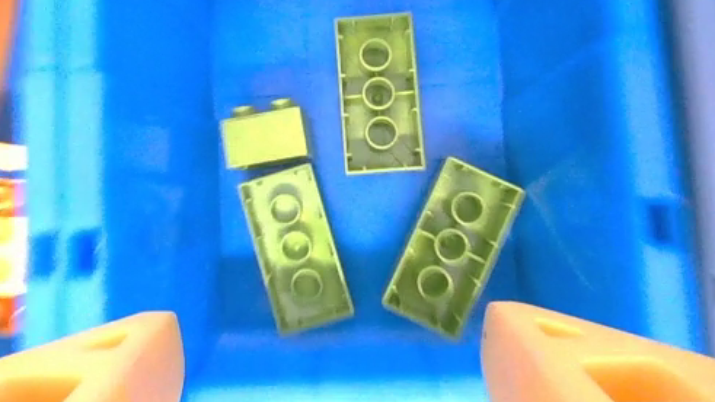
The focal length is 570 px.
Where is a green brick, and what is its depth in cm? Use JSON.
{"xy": [466, 216], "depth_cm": 22.3}
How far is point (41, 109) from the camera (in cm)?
14.7
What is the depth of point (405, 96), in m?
0.233
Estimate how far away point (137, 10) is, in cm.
17.6
